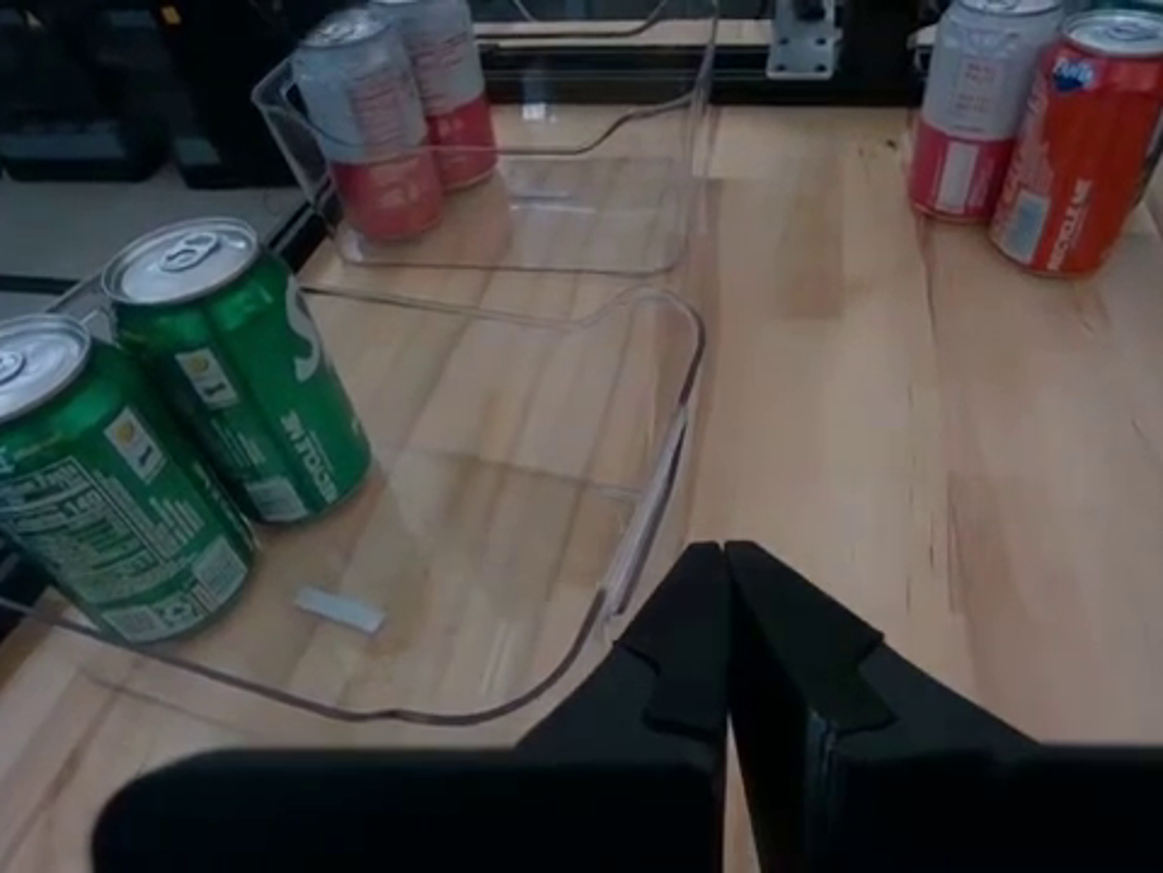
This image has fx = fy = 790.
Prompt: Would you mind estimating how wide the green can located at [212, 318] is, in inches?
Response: 2.3 inches or so.

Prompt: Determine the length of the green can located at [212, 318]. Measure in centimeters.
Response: Approximately 12.6 centimeters.

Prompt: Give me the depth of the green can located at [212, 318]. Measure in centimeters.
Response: About 26.9 centimeters from the camera.

